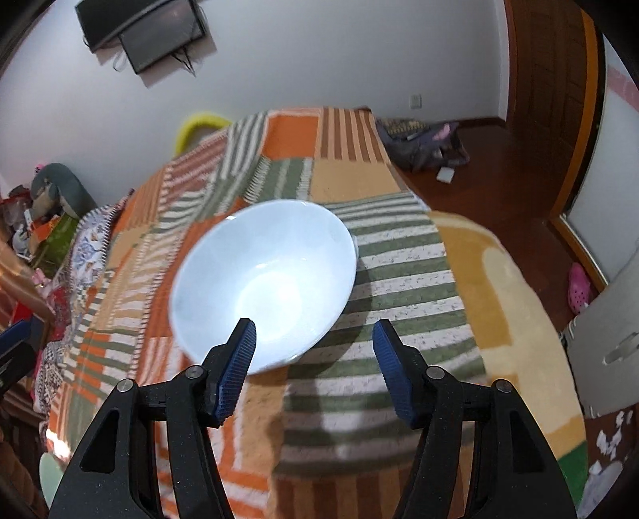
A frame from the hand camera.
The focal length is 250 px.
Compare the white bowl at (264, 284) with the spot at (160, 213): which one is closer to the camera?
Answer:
the white bowl at (264, 284)
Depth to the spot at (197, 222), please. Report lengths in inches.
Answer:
13.8 in
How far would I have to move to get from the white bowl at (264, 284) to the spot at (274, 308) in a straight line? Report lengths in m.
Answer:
0.027 m
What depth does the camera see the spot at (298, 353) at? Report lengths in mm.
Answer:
132 mm
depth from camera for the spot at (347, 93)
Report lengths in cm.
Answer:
113.0 cm
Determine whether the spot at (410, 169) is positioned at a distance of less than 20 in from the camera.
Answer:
no
